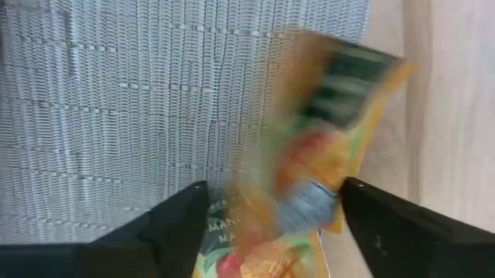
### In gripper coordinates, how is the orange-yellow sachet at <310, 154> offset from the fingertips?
12 millimeters right, 20 millimeters up and 14 millimeters back

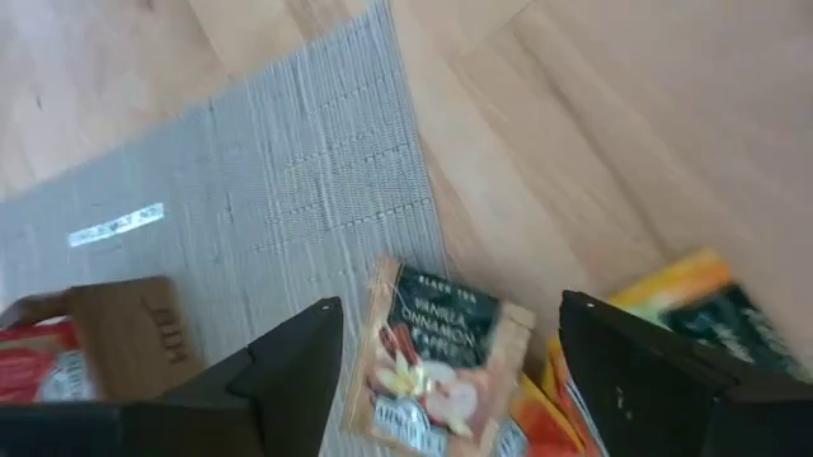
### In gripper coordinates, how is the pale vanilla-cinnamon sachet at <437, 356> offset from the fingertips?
0 millimeters left, 38 millimeters down and 30 millimeters forward

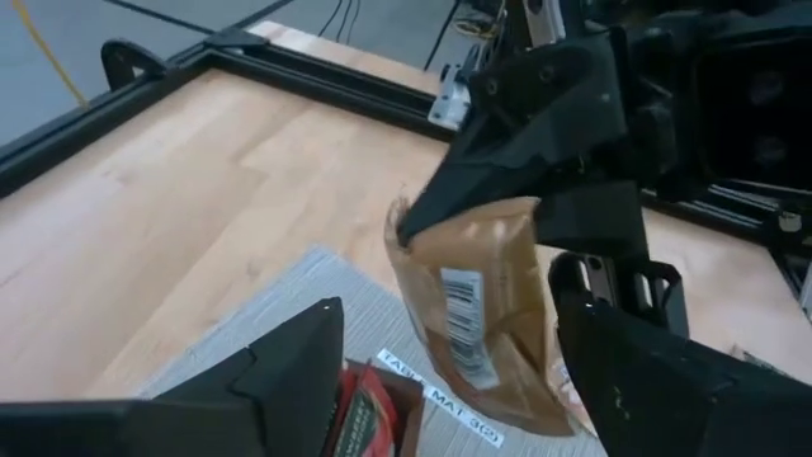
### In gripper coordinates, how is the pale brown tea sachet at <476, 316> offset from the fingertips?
8 millimeters right, 5 millimeters down and 1 millimeter forward

